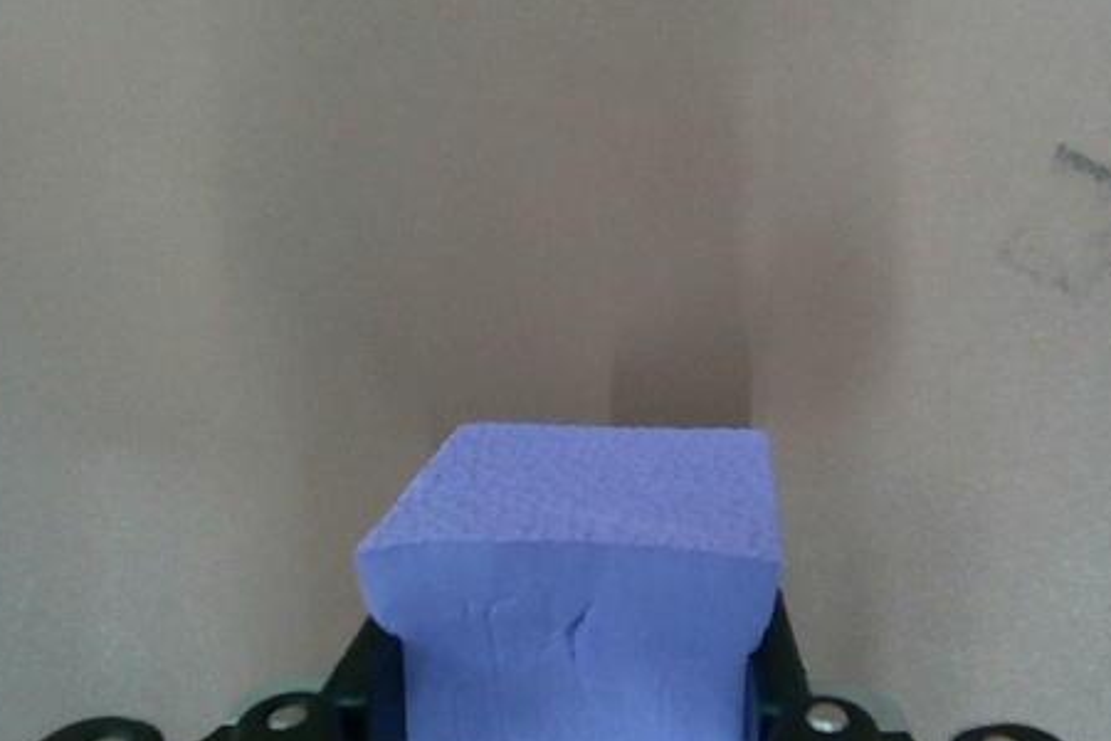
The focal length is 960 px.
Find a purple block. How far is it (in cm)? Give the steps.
Position in the image: (571, 581)
Opposite edges: (406, 657), (746, 657)
Apparent size = 746 - 406 = 340 px
Physical size ~ 4.9 cm
Depth = focal length * physical size / apparent size = 960 * 4.9 / 340 = 13.8 cm
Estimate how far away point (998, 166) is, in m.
0.185
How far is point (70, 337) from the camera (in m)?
0.235
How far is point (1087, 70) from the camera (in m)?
0.180
